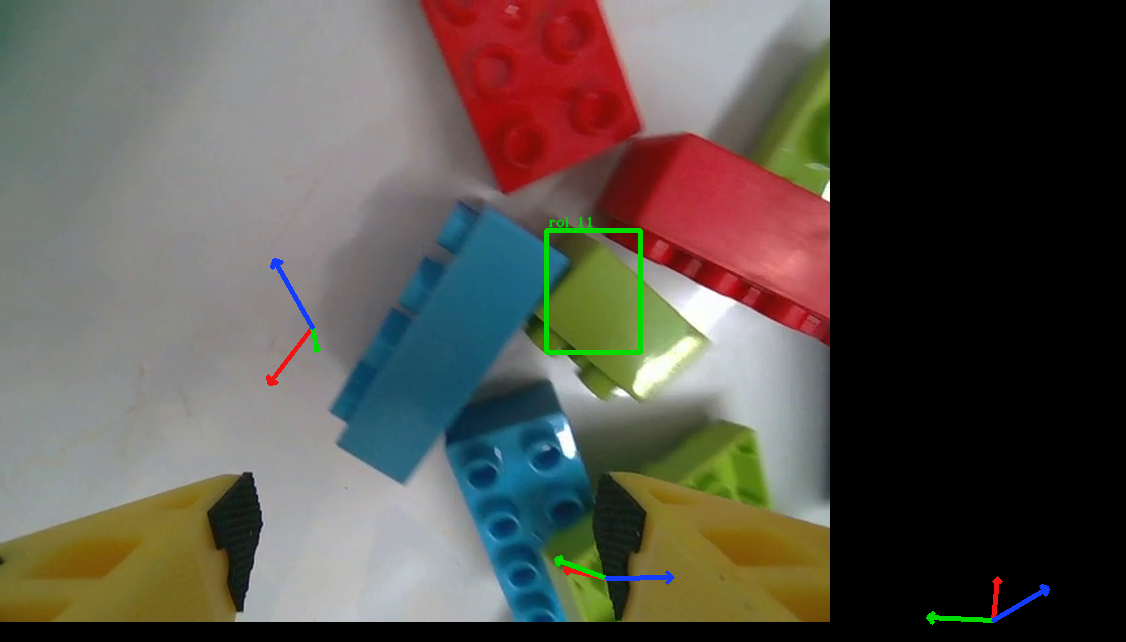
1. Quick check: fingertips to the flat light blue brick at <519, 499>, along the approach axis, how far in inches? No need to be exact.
1 inch
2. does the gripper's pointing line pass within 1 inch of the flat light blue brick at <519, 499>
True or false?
False
